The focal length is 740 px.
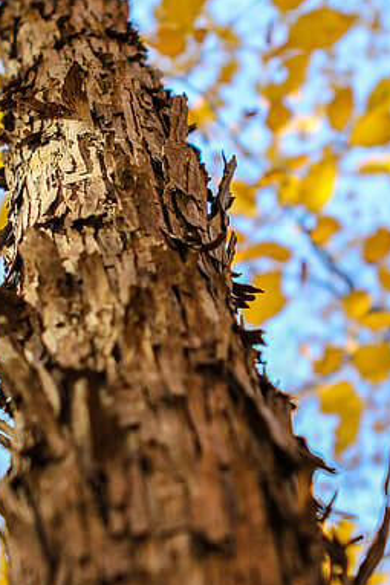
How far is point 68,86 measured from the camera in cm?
172

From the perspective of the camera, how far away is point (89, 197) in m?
1.41

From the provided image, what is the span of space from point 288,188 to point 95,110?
1.38m

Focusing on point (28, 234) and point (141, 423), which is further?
point (28, 234)

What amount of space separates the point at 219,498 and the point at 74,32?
4.94 ft

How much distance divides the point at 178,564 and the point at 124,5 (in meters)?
1.97

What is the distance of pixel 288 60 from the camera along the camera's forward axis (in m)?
2.62

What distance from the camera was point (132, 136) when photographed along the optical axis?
63.4 inches

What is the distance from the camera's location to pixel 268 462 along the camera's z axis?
0.98 meters

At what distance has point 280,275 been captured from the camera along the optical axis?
262 cm

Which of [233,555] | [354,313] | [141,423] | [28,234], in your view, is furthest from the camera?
[354,313]

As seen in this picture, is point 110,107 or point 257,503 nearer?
point 257,503

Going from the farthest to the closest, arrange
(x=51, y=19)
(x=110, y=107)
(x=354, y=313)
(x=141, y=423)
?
(x=354, y=313)
(x=51, y=19)
(x=110, y=107)
(x=141, y=423)

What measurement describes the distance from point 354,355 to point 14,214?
160 cm

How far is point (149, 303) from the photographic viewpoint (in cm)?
117

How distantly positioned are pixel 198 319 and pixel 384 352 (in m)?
1.77

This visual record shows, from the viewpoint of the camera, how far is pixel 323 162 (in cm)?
269

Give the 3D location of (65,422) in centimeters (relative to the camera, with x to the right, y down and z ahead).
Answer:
(-18, 18, 101)

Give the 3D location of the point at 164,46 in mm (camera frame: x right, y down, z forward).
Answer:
(-113, -910, 2796)

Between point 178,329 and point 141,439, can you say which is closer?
point 141,439

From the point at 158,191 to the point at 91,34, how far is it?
2.55ft

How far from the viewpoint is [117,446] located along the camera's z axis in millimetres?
947

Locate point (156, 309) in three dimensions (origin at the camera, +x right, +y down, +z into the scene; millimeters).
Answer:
(-60, 27, 1163)
